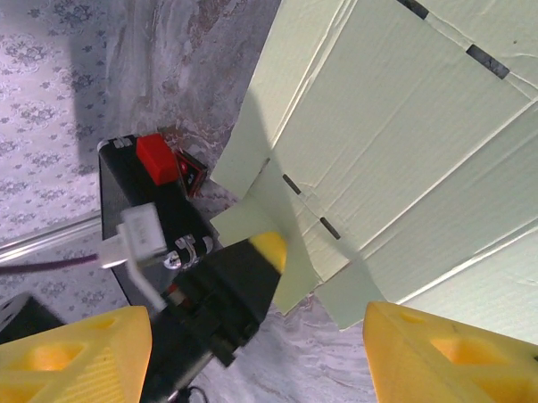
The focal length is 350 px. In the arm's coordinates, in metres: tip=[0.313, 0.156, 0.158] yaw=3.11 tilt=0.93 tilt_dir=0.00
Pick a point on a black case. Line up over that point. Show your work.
Black case: pixel (128, 186)
Where the gripper would land: (487, 179)
Error right in the picture: about -0.345 m
Error up in the picture: about -0.112 m
Picture right, in the arm's axes = (cos(yaw), sin(yaw)) = (cos(3.11), sin(3.11)) = (-1.000, 0.032)
Picture up, in the arm's axes = (-sin(yaw), cos(yaw)) = (-0.032, -1.000)
Move = error right * picture right + error up * picture up = -0.345 * (-1.000, 0.032) + (-0.112) * (-0.032, -1.000) = (0.349, 0.101) m
New position = tip + move = (0.313, 0.156) + (0.349, 0.101) = (0.662, 0.257) m
Length of the move = sqrt(0.349^2 + 0.101^2) = 0.363 m
Lined up already (within 0.02 m)? 0.363 >= 0.02, so no
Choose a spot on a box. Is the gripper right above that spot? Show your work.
Box: pixel (382, 148)
Where the gripper would land: (487, 179)
Error right in the picture: about -0.057 m
Error up in the picture: about 0.001 m
Picture right, in the arm's axes = (cos(yaw), sin(yaw)) = (cos(3.11), sin(3.11)) = (-1.000, 0.032)
Picture up, in the arm's axes = (-sin(yaw), cos(yaw)) = (-0.032, -1.000)
Move = error right * picture right + error up * picture up = -0.057 * (-1.000, 0.032) + 0.001 * (-0.032, -1.000) = (0.057, -0.003) m
New position = tip + move = (0.313, 0.156) + (0.057, -0.003) = (0.370, 0.153) m
Length of the move = sqrt(0.057^2 + (-0.003)^2) = 0.057 m
Lined up (within 0.02 m)? 0.057 >= 0.02, so no
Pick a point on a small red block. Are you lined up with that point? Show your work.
Small red block: pixel (154, 152)
Where the gripper would land: (487, 179)
Error right in the picture: about -0.344 m
Error up in the picture: about -0.077 m (as if seen from straight overhead; perspective puts the point's pixel above the landing spot)
Picture right, in the arm's axes = (cos(yaw), sin(yaw)) = (cos(3.11), sin(3.11)) = (-1.000, 0.032)
Picture up, in the arm's axes = (-sin(yaw), cos(yaw)) = (-0.032, -1.000)
Move = error right * picture right + error up * picture up = -0.344 * (-1.000, 0.032) + (-0.077) * (-0.032, -1.000) = (0.346, 0.066) m
New position = tip + move = (0.313, 0.156) + (0.346, 0.066) = (0.659, 0.222) m
Length of the move = sqrt(0.346^2 + 0.066^2) = 0.352 m
Lined up (within 0.02 m)? 0.352 >= 0.02, so no
